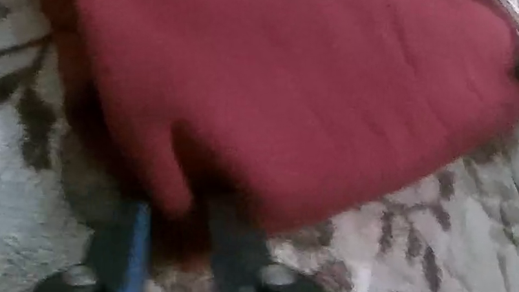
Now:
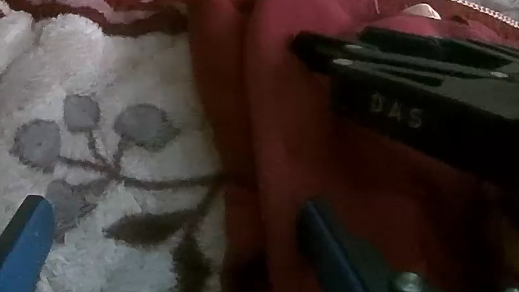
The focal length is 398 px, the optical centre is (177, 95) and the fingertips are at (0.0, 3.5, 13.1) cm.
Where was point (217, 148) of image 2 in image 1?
[45, 14]
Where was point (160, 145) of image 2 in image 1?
out of view
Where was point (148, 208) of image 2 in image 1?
out of view
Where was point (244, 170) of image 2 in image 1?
[67, 18]
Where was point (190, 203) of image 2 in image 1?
[25, 62]
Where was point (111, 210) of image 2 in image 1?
out of view
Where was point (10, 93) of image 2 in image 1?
out of view
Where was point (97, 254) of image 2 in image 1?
out of view
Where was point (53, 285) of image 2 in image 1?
out of view
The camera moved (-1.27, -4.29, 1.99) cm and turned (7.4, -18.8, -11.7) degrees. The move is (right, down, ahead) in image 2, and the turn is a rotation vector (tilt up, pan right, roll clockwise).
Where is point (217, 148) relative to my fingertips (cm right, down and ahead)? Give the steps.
Same point in image 1: (45, 14)
Lens distortion: small
Corrected for the turn = (45, 14) rotated by (-7.4, 18.8, 11.7) degrees = (193, 58)
Parallax in y = 58 - 148 = -90 px
Pixels from centre = 58 - 95 = -37 px
Depth = (focal length * move down - pixels from centre * move ahead) / parallax = (398 * (-4.29) - (-37) * 1.99) / (-90) = (-1707.42 - (-73.63)) / (-90) = -1633.79 / (-90) = 18.2 cm
Right of the camera = (x - centre x) * depth / focal length = (217 - 177) * 18.2 / 398 = 1.8 cm
Down from the camera = (y - centre y) * depth / focal length = (148 - 95) * 18.2 / 398 = 2.4 cm
Offset = (right, down, depth) - fingertips = (1.8, 2.4, 18.2) - (0.0, 3.5, 13.1) = (1.8, -1.1, 5.1) cm
Would closing now pinch that exact spot? no
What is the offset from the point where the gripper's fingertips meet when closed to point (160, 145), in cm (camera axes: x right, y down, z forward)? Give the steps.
Same point in image 1: out of view, so can't triangulate
Estimated depth: about 17.2 cm
Right of the camera = (x - centre x) * depth / focal length = (160 - 177) * 17.2 / 398 = -0.7 cm
Down from the camera = (y - centre y) * depth / focal length = (145 - 95) * 17.2 / 398 = 2.2 cm
Offset = (right, down, depth) - fingertips = (-0.7, 2.2, 17.2) - (0.0, 3.5, 13.1) = (-0.7, -1.3, 4.1) cm
Would closing now pinch that exact spot? no
